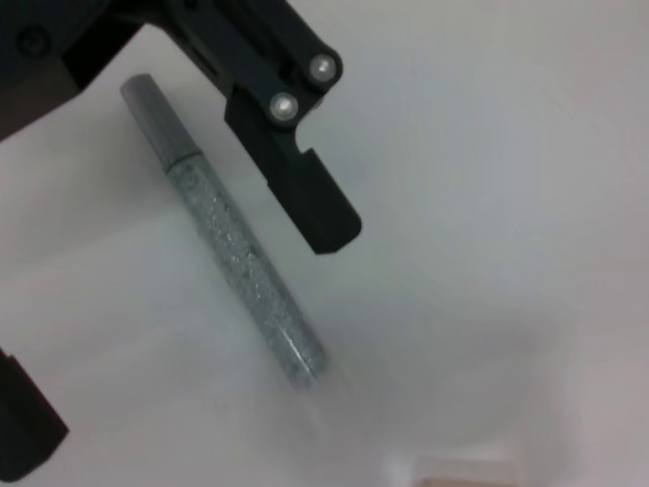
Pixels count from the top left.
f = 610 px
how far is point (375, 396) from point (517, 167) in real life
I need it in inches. Best guess: 3.6 in.
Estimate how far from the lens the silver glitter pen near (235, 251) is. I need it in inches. 7.5 in.
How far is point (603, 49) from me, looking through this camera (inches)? Point (603, 49) sits about 8.7 in away.
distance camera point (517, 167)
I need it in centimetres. It's roughly 21.2 cm from the lens.
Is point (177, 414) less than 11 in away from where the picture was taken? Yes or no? Yes.
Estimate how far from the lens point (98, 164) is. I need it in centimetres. Approximately 20.7 cm.
